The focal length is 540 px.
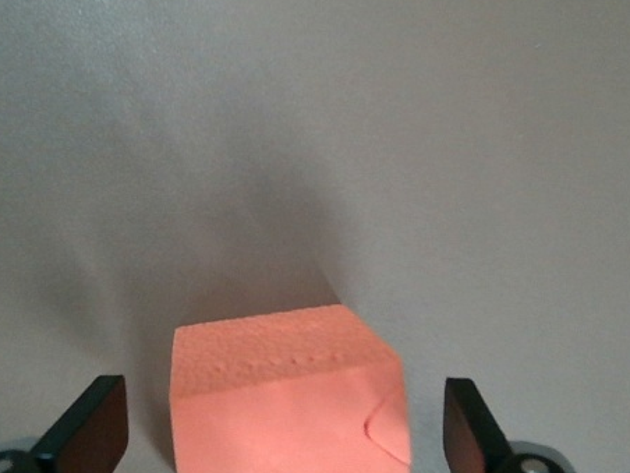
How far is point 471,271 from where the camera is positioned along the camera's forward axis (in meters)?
0.209

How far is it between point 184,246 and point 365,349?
0.073 metres

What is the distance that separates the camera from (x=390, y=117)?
0.195 meters

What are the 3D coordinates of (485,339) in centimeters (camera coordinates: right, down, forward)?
(6.7, 4.0, 21.4)

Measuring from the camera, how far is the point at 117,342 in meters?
0.184

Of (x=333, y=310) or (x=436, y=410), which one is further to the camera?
(x=436, y=410)

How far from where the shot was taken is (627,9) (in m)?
0.211

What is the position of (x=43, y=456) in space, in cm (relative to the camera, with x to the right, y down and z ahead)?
(-5.8, 4.7, 11.7)

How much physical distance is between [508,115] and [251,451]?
0.495 ft

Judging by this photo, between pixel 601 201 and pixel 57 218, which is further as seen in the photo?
pixel 601 201

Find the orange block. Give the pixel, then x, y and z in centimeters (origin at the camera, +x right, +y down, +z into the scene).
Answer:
(289, 424), at (-0.6, 4.7, 13.8)

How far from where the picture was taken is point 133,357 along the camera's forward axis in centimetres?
18.6

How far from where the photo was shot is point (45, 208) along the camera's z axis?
174mm

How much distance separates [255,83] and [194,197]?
44mm

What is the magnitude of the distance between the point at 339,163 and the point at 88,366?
0.110m

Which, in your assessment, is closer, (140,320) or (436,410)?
(140,320)

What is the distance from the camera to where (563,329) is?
22.1 cm

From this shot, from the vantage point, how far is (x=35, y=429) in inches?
7.15
